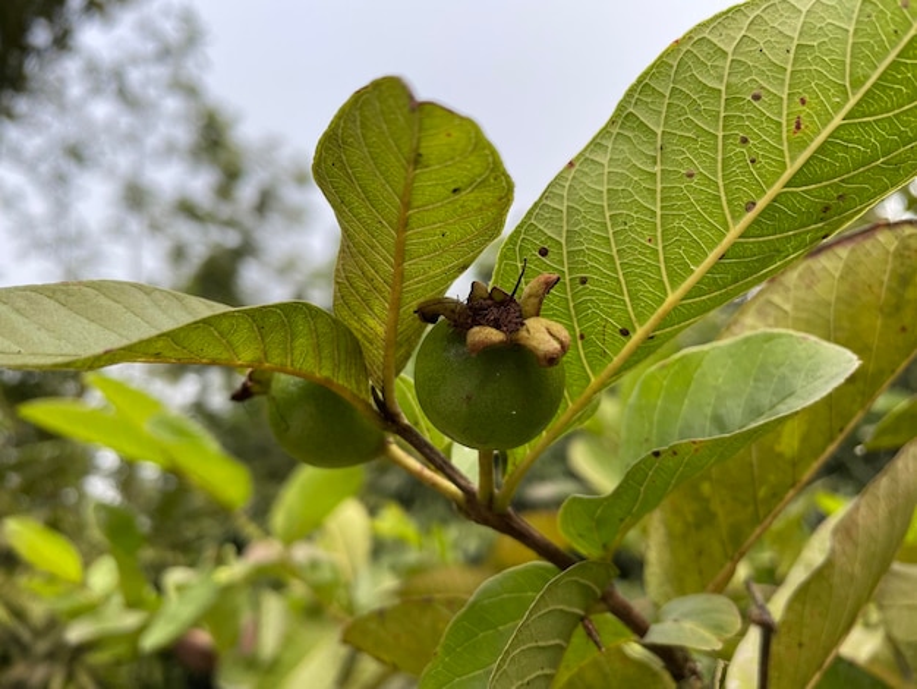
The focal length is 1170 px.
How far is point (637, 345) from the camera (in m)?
0.253
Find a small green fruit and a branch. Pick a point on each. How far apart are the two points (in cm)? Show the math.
Small green fruit: at (485, 390), depth ≈ 22.3 cm
Branch: at (536, 544), depth ≈ 26.7 cm
Offset in the image plane ≈ 3.9 cm
Depth offset = 26.7 - 22.3 = 4.4 cm
Total distance = √(offset in the image plane² + depth offset²) = √(3.9² + 4.4²) = 5.9 cm
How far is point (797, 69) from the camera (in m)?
0.221
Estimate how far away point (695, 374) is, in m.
0.288
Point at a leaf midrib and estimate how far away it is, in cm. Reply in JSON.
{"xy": [400, 263], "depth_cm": 23.1}
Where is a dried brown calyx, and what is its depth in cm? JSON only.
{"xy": [504, 318], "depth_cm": 22.7}
